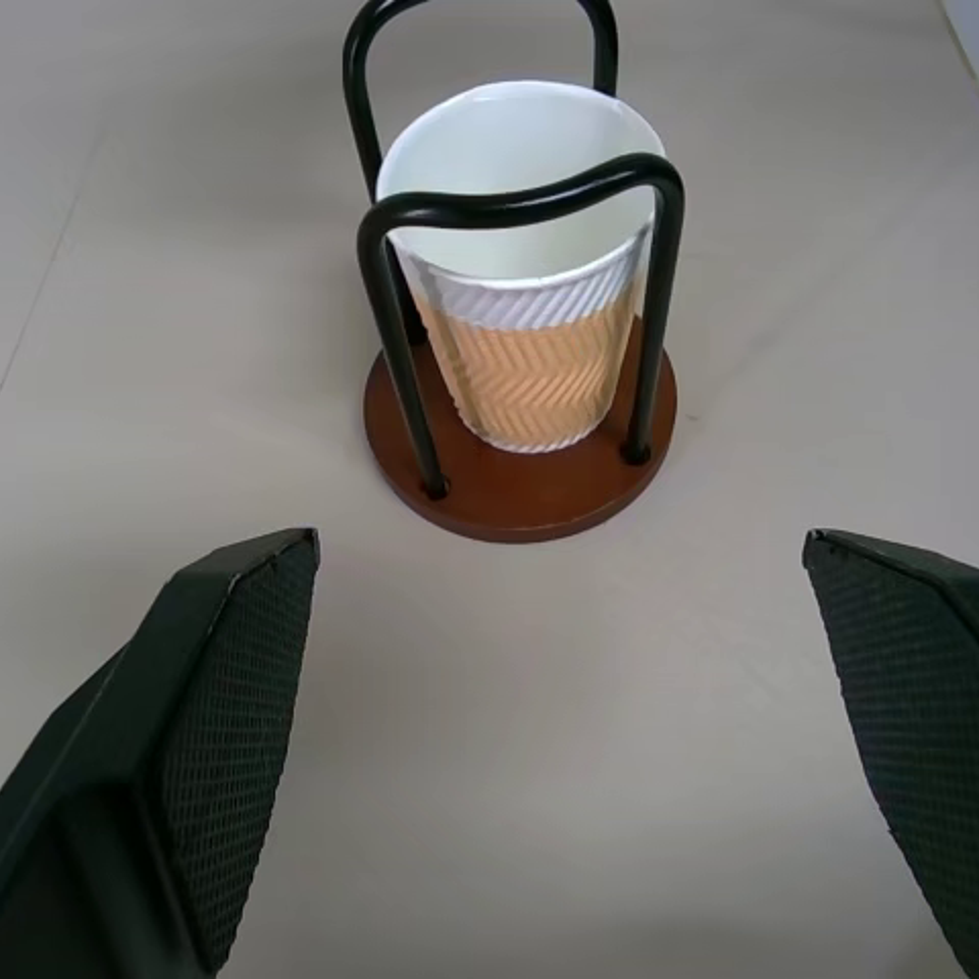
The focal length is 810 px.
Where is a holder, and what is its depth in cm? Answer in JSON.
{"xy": [494, 494], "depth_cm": 25.5}
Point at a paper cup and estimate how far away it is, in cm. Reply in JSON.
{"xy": [525, 306], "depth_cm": 18.8}
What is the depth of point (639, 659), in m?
0.239
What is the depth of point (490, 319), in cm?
19.3
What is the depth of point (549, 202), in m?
0.156
